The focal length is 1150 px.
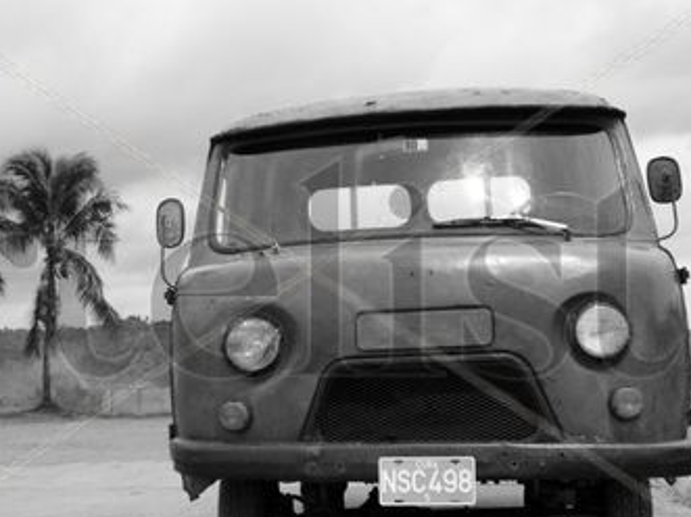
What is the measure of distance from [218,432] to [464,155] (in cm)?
150

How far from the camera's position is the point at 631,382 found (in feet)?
13.1

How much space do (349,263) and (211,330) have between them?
0.56 meters

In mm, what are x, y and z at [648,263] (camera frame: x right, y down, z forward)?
(1067, 19, 4113)

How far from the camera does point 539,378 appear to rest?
3.99 metres

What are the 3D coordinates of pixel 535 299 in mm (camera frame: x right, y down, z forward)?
(657, 141, 4024)

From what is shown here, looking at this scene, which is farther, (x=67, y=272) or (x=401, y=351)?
(x=67, y=272)

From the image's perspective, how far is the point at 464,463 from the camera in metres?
3.92

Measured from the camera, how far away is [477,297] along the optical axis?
4033mm

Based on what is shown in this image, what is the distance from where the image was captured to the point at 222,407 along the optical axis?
13.6 feet

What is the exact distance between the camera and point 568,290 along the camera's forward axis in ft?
13.3

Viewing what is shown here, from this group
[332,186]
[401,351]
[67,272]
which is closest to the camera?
[401,351]

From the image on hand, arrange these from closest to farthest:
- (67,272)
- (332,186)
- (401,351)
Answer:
(401,351)
(332,186)
(67,272)

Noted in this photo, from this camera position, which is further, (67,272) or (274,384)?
(67,272)

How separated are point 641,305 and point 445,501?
965mm

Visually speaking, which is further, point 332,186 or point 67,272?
point 67,272

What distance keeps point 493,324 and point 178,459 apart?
49.5 inches

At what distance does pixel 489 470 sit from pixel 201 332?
1.15m

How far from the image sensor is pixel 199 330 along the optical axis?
423 cm

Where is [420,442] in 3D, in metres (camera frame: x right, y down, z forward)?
(0.26, 0.64, 4.02)

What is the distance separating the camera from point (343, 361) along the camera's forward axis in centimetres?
405

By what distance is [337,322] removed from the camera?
13.4 ft

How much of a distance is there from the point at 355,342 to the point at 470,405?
0.46 m
